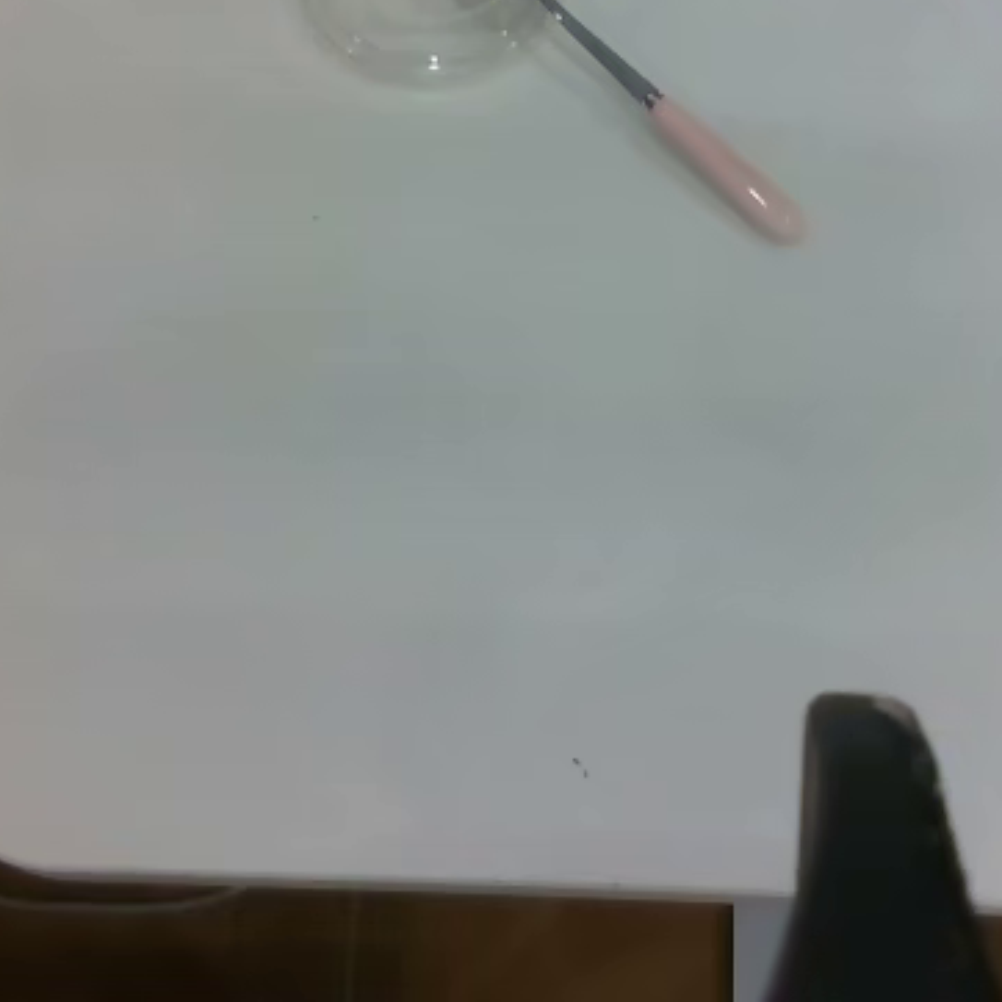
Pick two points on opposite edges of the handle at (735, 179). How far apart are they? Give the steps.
Real size ≈ 6.7 cm
Endpoints: (652, 103), (801, 239)
Apparent size = √((801 − 652)² + (239 − 103)²) = 202 px
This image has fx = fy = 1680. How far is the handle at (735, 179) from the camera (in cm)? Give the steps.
Distance from the camera = focal length × real size ÷ apparent size = 1680 × 6.7 ÷ 202 = 55.7 cm
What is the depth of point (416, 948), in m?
1.13
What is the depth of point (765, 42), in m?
0.56
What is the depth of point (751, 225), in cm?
53.5
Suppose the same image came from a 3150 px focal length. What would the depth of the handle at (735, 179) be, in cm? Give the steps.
Distance from the camera = focal length × real size ÷ apparent size = 3150 × 6.7 ÷ 202 = 104.5 cm
